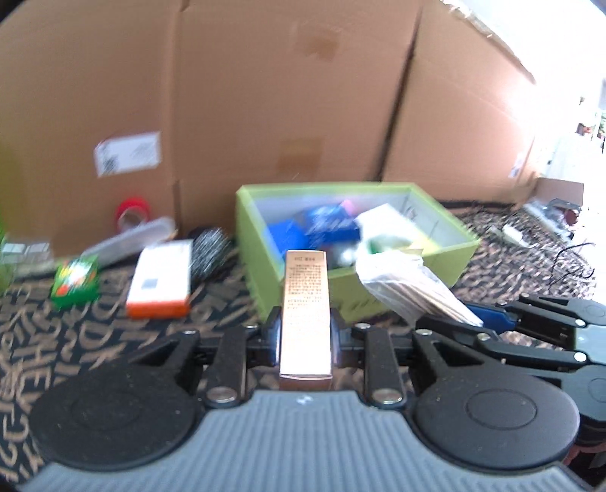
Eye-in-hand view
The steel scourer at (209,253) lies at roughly 31.2 cm from the camera.
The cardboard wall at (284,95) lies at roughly 32.3 cm from the camera.
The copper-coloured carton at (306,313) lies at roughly 13.3 cm from the camera.
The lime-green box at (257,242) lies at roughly 27.1 cm from the camera.
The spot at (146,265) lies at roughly 29.1 cm from the camera.
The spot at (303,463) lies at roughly 4.1 cm from the camera.
